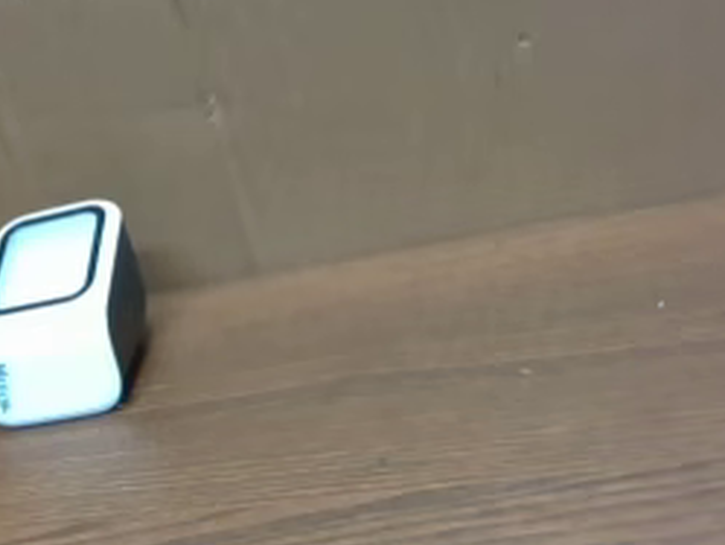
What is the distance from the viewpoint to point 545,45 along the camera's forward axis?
0.599 meters

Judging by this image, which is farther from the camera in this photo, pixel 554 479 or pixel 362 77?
pixel 362 77

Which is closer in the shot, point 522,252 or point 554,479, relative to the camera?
point 554,479

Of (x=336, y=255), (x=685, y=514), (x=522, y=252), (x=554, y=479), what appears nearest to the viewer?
(x=685, y=514)

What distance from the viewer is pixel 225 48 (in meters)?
0.610

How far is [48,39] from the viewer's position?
0.616 metres

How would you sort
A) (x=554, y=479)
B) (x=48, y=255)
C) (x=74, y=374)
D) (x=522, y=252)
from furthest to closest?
(x=522, y=252)
(x=48, y=255)
(x=74, y=374)
(x=554, y=479)

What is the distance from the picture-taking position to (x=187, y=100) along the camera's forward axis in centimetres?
62.7

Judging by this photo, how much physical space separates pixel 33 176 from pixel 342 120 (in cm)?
22.6

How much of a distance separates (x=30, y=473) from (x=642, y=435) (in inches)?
11.94

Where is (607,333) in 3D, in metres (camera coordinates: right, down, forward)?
(0.119, 0.031, 0.497)

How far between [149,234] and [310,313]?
6.09 inches

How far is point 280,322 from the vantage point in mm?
590

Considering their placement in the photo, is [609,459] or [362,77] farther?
[362,77]

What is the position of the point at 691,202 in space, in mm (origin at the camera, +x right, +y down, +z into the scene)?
(197, -42, 619)

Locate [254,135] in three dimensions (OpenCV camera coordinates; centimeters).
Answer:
(-7.4, -9.1, 63.4)

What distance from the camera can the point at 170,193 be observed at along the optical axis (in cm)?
65.7

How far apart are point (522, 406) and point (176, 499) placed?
0.551 feet

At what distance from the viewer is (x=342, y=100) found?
621 millimetres

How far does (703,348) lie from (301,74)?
29.4 cm

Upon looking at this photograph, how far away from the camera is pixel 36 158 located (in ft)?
2.143

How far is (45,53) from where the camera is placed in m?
0.619

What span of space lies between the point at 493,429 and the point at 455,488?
43mm
